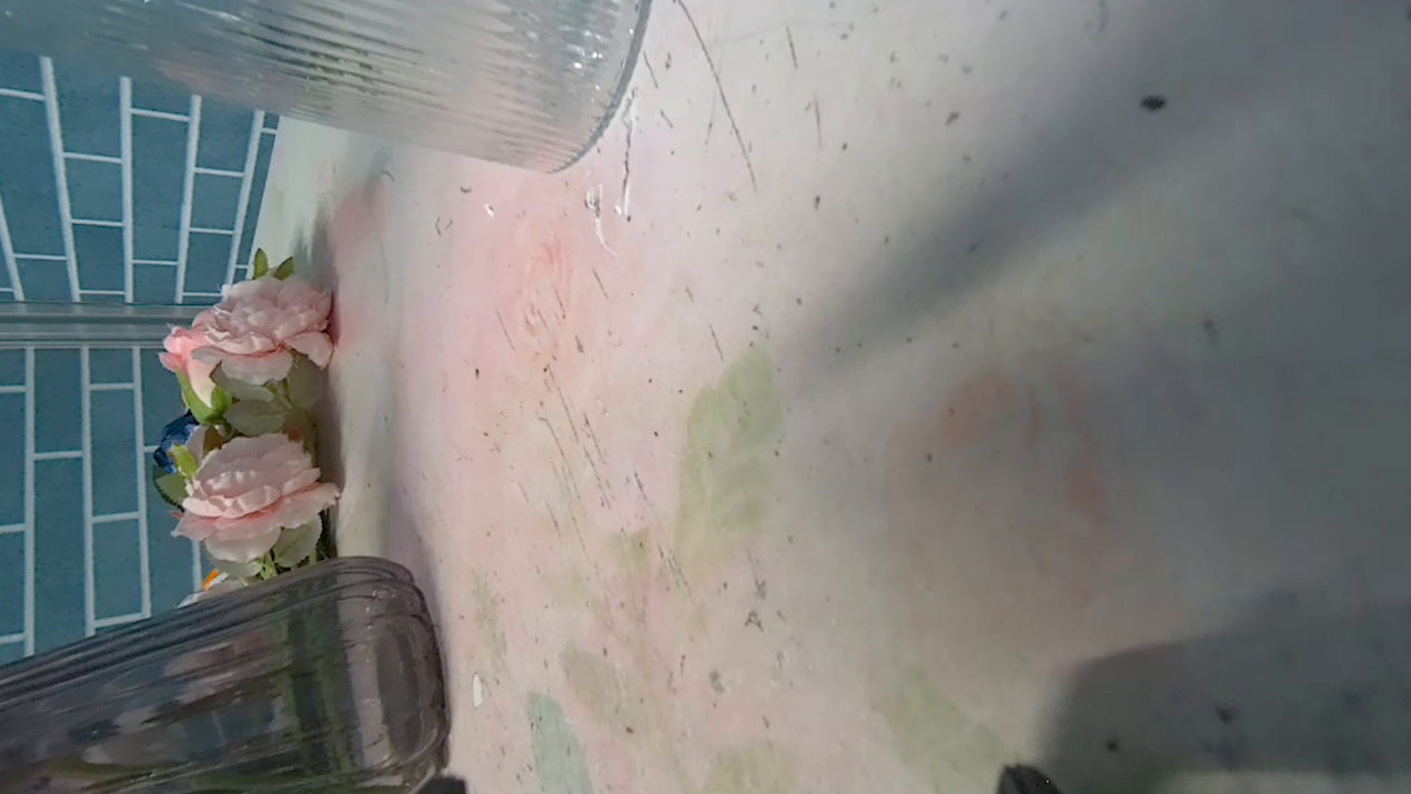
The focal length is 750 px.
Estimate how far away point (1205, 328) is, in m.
0.085
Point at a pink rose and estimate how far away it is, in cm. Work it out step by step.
Position in the image: (254, 496)
Endpoints: (207, 455), (280, 535)
Span in pixels = sqrt((280 - 207)^2 + (535 - 455)^2) = 108 px
Actual span: about 5.6 cm
Distance from the camera = focal length * actual span / span in pixels = 750 * 5.6 / 108 = 38.9 cm
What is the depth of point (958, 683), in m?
0.111
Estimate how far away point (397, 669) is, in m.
0.292
